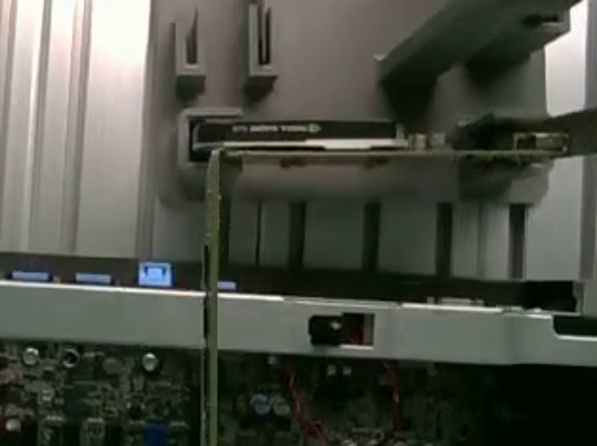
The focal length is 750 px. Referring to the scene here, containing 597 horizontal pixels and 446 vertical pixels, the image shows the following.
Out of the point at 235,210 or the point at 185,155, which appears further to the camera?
the point at 235,210

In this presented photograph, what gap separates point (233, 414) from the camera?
0.370 metres

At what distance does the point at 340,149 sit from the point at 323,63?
0.091m

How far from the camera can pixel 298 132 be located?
0.324m

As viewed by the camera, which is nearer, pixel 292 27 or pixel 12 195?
pixel 12 195

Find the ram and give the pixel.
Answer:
(214, 355)

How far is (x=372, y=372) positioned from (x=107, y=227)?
15.3cm

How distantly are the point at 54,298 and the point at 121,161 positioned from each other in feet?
0.591

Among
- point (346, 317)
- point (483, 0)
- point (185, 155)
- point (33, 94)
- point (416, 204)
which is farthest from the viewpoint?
point (416, 204)

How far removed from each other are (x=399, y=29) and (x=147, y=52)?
132mm

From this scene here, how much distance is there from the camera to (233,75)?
39.0cm

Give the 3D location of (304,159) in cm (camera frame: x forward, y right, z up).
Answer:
(33.5, 0.2, 2.8)

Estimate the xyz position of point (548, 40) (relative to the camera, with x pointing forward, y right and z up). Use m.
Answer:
(0.406, 0.123, 0.091)

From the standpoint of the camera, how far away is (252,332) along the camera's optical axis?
0.224 m

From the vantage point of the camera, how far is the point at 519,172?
39.2cm

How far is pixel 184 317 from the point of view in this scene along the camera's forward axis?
0.723 feet

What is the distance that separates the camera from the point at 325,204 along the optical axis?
0.410 m

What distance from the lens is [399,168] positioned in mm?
409
